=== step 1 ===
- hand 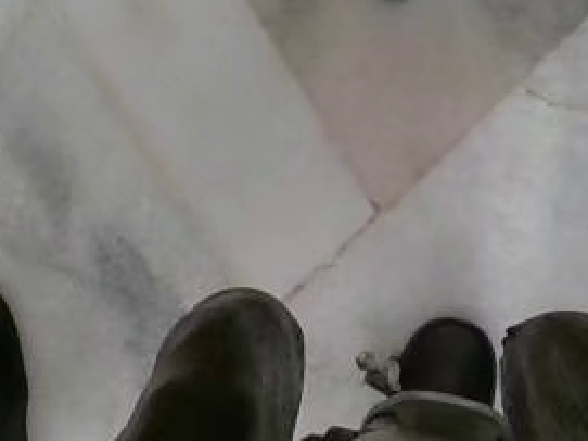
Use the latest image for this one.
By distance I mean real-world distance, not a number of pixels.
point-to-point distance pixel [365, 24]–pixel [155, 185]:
19.6 cm
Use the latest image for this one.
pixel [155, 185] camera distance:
66.3 cm
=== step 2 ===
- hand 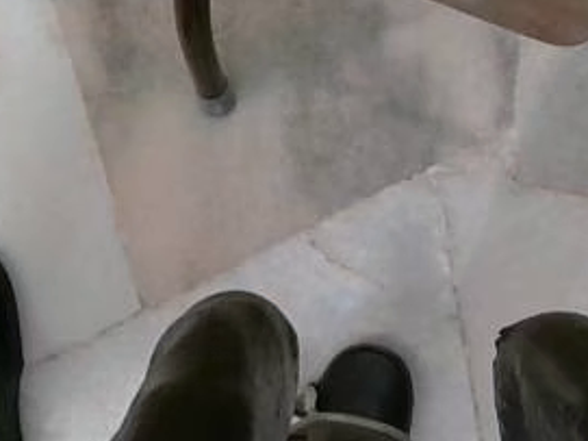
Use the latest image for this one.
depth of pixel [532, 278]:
61.8 cm
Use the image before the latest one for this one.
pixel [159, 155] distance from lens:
66.2 cm
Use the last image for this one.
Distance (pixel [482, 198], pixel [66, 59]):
32.6 cm
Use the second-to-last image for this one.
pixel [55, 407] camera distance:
67.3 cm
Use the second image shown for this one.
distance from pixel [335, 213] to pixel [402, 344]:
10.8 cm
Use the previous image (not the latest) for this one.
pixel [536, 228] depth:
61.0 cm
